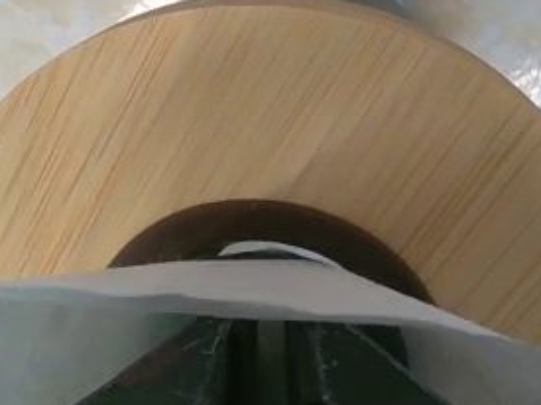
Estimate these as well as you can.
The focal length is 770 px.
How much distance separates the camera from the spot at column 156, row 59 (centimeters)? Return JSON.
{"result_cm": 11.1}
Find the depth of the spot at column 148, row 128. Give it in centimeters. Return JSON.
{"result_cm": 11.5}
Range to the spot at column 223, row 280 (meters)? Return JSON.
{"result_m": 0.111}
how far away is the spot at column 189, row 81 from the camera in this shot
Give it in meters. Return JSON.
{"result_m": 0.111}
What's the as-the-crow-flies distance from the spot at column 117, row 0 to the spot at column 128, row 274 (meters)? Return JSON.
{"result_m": 0.158}
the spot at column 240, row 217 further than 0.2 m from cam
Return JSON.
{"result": false}
